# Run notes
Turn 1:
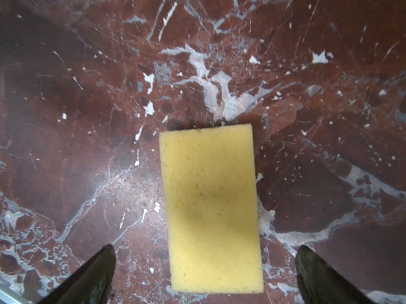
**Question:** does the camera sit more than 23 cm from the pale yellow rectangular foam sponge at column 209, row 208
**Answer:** No

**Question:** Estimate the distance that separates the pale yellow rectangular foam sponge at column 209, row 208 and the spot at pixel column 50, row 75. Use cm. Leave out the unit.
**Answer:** 18.5

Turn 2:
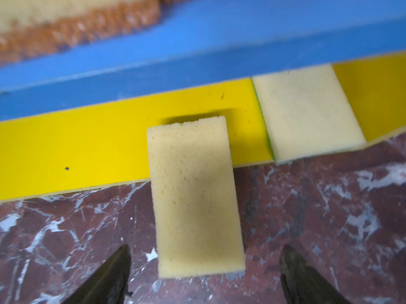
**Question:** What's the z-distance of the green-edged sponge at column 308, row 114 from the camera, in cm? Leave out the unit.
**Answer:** 15.4

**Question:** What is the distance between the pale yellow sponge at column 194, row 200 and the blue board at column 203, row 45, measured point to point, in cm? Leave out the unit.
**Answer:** 11.4

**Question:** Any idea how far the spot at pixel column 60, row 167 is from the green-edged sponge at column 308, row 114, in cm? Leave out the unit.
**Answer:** 24.3

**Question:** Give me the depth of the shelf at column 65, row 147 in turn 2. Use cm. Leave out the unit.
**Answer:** 18.9

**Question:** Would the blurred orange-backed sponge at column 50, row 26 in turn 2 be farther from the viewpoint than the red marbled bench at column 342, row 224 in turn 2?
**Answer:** No

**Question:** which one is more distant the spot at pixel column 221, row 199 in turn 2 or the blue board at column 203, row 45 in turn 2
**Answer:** spot at pixel column 221, row 199 in turn 2

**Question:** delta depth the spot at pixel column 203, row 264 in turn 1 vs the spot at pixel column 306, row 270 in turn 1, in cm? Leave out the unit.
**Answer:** 5.8

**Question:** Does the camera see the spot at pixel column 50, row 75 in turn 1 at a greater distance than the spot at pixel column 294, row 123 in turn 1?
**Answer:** Yes

